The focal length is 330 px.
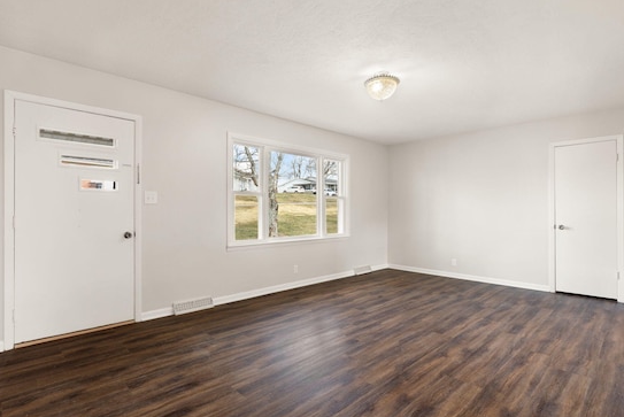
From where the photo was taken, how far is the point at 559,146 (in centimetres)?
492

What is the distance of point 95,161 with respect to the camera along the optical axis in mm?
3112

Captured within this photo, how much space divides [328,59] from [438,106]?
2.05 metres

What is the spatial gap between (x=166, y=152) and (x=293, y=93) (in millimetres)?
1612

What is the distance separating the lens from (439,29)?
2.54m

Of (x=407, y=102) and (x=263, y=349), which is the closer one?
(x=263, y=349)

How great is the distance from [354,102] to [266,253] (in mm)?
2344

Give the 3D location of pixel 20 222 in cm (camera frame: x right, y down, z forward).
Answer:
(-255, 12, 269)

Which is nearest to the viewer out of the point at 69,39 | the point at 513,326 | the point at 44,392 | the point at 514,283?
the point at 44,392

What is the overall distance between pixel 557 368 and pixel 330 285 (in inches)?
121

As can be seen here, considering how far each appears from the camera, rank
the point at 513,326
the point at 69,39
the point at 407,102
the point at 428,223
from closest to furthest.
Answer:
the point at 69,39
the point at 513,326
the point at 407,102
the point at 428,223

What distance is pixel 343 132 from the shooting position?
577cm

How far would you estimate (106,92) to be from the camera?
125 inches

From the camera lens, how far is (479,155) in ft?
18.5

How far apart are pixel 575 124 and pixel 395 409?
4.87m

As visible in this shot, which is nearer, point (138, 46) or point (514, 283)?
point (138, 46)

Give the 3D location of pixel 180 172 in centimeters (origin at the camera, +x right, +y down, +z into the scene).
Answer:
(-154, -41, 373)

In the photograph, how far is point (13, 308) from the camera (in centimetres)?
264

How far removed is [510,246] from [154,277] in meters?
5.20

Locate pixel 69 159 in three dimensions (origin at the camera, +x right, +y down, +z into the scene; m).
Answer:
(-2.30, -0.47, 2.96)

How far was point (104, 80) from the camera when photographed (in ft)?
10.4

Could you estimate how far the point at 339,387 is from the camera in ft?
7.18

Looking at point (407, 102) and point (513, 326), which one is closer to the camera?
point (513, 326)
